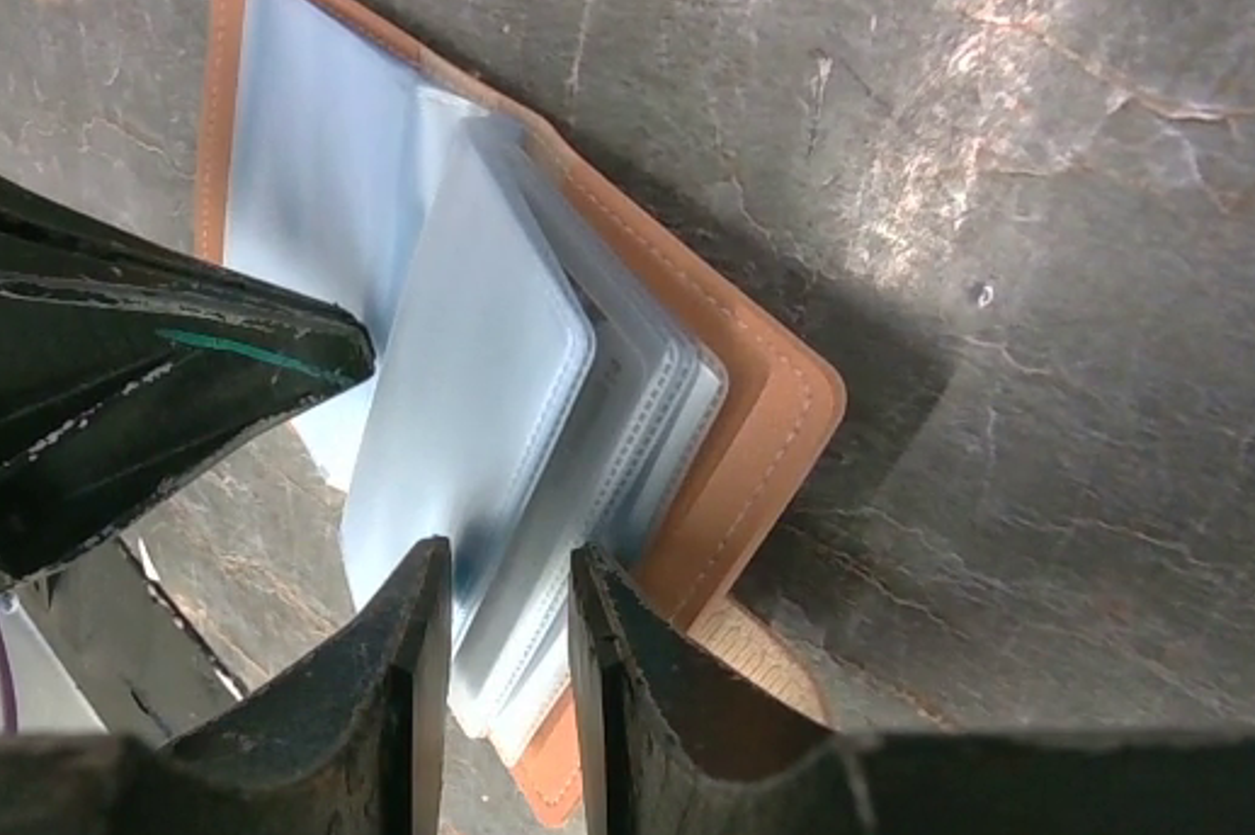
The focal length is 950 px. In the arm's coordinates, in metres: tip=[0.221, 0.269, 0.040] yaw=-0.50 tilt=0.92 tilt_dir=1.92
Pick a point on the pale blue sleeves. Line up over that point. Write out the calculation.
Pale blue sleeves: at (476, 348)
Spot straight below the gripper: (510, 558)
Error right in the image: about -0.011 m
Error up in the image: about 0.032 m
Image right, in the arm's axes = (cos(yaw), sin(yaw)) = (cos(-0.50), sin(-0.50)) = (0.878, -0.479)
Image up, in the arm's axes = (-sin(yaw), cos(yaw)) = (0.479, 0.878)
Move = error right * image right + error up * image up = -0.011 * (0.878, -0.479) + 0.032 * (0.479, 0.878) = (0.006, 0.033) m
New position = tip + move = (0.221, 0.269) + (0.006, 0.033) = (0.227, 0.302) m
Distance to move = sqrt(0.006^2 + 0.033^2) = 0.034 m
Lined up to begin with (within 0.02 m)? 0.034 >= 0.02, so no
